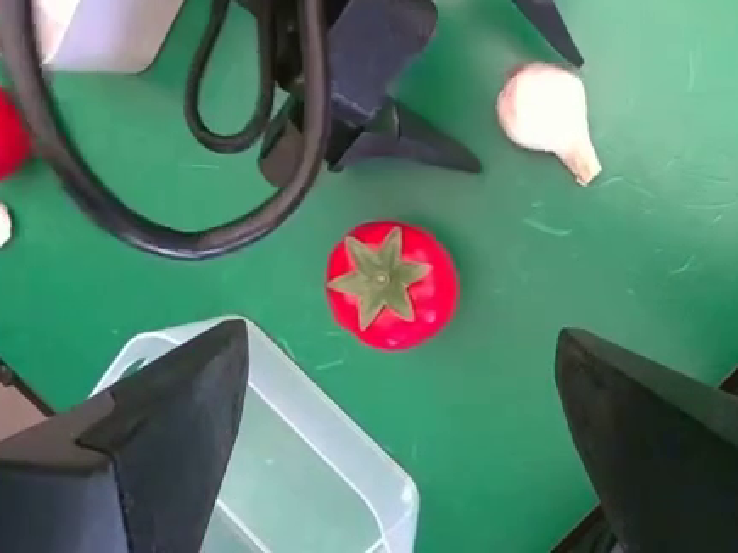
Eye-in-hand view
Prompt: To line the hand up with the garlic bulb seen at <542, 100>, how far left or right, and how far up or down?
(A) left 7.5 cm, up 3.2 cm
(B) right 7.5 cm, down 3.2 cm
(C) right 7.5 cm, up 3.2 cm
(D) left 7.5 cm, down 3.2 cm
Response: (C)

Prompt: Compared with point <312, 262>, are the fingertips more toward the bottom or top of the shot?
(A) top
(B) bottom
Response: (B)

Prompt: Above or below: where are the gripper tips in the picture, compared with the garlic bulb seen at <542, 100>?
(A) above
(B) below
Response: (B)

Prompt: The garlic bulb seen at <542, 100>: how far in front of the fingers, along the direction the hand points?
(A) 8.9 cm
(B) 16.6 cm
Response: (B)

